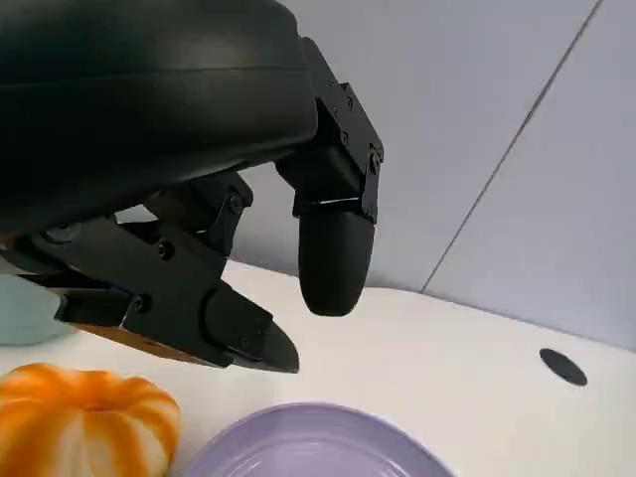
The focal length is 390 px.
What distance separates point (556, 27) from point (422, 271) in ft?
0.935

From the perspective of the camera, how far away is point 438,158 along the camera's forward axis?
16.40 inches

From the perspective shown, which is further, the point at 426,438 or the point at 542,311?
the point at 542,311

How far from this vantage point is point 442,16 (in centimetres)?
35.1

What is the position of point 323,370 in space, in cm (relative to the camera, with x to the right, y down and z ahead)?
(0.0, 11.1, 33.4)

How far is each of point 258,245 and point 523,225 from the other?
31.1cm

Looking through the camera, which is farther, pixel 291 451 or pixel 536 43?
pixel 536 43

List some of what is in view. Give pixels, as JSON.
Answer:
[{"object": "bread", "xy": [84, 428]}]

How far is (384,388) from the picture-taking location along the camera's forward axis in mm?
338

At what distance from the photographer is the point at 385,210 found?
44.7cm

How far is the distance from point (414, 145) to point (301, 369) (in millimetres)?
251

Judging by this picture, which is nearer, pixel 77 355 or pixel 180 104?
pixel 180 104

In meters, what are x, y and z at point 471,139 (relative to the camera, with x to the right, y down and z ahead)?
(0.154, -0.105, 0.406)

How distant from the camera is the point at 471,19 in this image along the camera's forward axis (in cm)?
35.2

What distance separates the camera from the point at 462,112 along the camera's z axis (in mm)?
393

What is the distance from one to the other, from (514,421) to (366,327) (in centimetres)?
15.8

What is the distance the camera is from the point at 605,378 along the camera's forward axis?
1.536ft

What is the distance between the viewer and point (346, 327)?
1.293 ft
